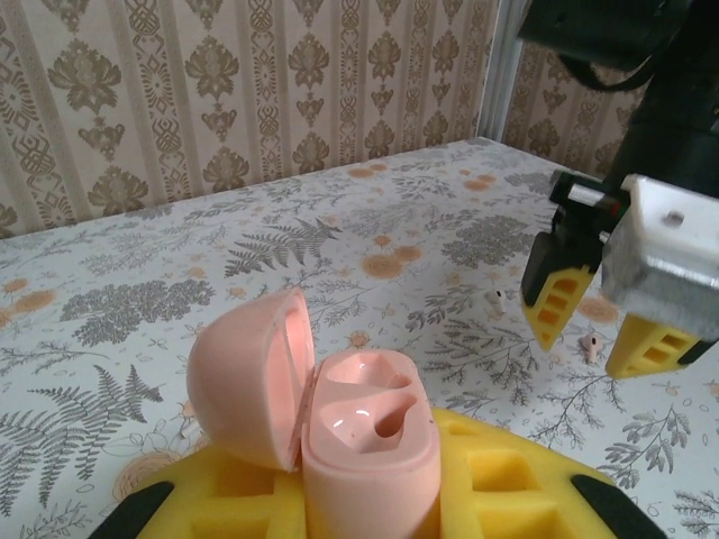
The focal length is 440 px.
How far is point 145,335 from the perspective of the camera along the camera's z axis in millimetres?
372

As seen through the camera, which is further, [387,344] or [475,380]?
[387,344]

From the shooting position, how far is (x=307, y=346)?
88 mm

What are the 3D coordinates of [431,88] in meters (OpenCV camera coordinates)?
(0.124, -0.330, 0.790)

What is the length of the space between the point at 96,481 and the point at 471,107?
0.86m

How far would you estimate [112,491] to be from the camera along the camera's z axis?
0.852 feet

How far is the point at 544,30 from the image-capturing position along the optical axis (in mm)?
201

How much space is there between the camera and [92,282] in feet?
1.40

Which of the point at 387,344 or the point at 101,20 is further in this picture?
the point at 101,20

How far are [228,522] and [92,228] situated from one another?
557 mm

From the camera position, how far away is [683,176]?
0.647 ft

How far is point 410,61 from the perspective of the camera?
0.73 meters

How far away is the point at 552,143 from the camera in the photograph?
83.9 cm

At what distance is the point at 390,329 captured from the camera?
393 millimetres

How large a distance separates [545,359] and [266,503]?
0.36 metres

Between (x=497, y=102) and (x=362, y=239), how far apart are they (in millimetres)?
541

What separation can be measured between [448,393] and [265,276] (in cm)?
22.0

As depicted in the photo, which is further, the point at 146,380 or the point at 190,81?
the point at 190,81

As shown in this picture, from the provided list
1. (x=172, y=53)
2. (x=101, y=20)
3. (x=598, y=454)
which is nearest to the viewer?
(x=598, y=454)

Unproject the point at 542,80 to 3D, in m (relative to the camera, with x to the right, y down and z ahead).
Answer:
(0.336, -0.358, 0.817)

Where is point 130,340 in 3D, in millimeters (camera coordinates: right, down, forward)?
(-195, 59, 364)

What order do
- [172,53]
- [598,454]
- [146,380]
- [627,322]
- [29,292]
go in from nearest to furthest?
1. [627,322]
2. [598,454]
3. [146,380]
4. [29,292]
5. [172,53]

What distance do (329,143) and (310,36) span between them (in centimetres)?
15.9
